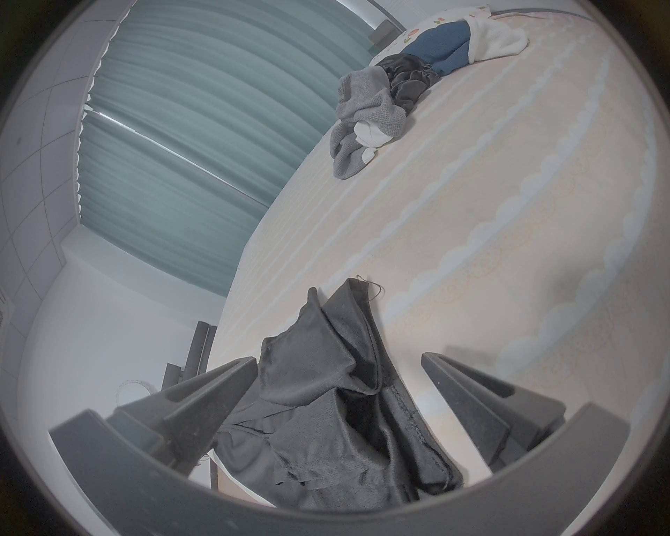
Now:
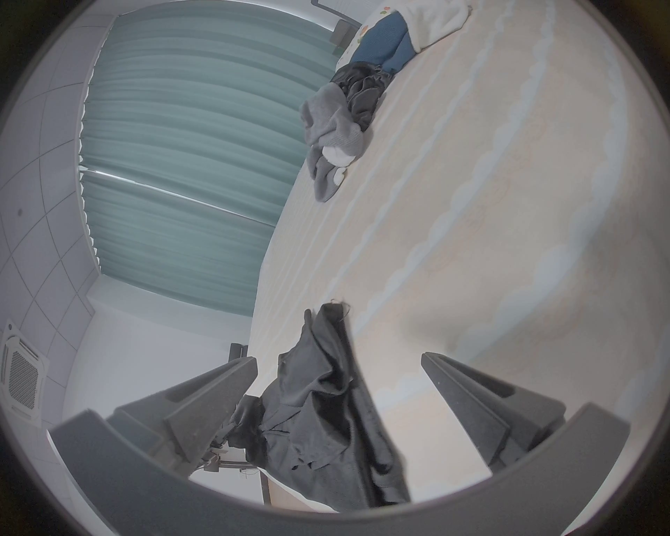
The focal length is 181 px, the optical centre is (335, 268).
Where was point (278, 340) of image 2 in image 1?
[260, 322]
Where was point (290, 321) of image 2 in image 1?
[281, 302]
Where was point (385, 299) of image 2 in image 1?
[439, 278]
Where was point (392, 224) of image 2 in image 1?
[446, 201]
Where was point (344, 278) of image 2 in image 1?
[372, 255]
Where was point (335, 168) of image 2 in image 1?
[363, 147]
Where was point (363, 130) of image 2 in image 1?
[406, 114]
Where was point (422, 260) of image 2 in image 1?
[490, 238]
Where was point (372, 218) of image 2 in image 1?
[417, 194]
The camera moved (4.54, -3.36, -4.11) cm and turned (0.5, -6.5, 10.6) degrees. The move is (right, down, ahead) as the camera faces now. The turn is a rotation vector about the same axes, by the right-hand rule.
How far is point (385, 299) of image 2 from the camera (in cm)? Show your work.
Same point in image 1: (439, 278)
Lens distortion: too large to triangulate
Estimated depth ≈ 15.3 cm
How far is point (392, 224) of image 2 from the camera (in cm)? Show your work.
Same point in image 1: (446, 201)
Lens distortion: too large to triangulate
Estimated depth ≈ 17.0 cm
